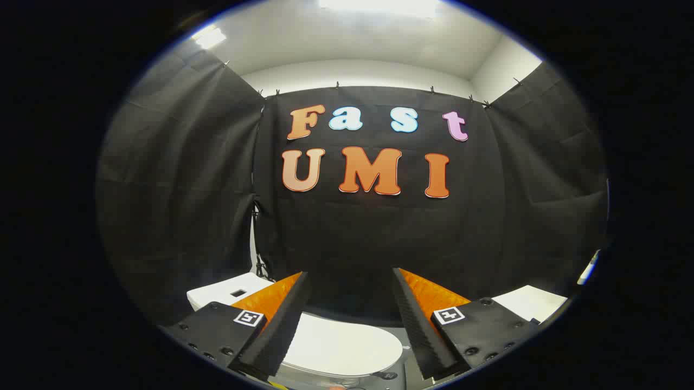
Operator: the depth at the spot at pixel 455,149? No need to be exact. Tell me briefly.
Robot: The camera is 102 cm from the spot at pixel 455,149.
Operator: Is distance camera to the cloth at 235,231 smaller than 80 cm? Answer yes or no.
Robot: No.
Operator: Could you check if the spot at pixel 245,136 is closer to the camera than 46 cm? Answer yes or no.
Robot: No.
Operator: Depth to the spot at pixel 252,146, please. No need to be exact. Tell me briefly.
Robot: Somewhere near 121 cm.
